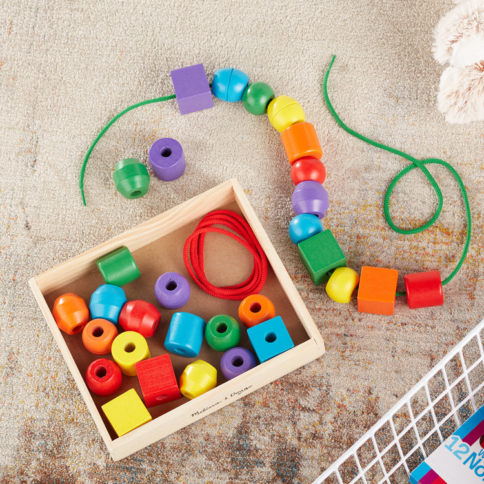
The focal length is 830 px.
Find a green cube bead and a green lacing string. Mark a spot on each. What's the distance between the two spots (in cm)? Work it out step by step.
Green cube bead: at (321, 256), depth: about 74.3 cm
Green lacing string: at (402, 173), depth: about 79.7 cm
Offset across the image: about 11.4 cm
Depth offset = 79.7 - 74.3 = 5.4 cm
Distance = sqrt(offset across the image^2 + depth offset^2) = sqrt(11.4^2 + 5.4^2) = 12.6 cm
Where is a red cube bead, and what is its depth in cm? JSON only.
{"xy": [157, 380], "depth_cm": 70.2}
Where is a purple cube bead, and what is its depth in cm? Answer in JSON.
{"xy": [191, 89], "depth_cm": 80.0}
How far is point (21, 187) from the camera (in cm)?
80.4
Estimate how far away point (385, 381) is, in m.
0.738
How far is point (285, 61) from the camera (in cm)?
84.6
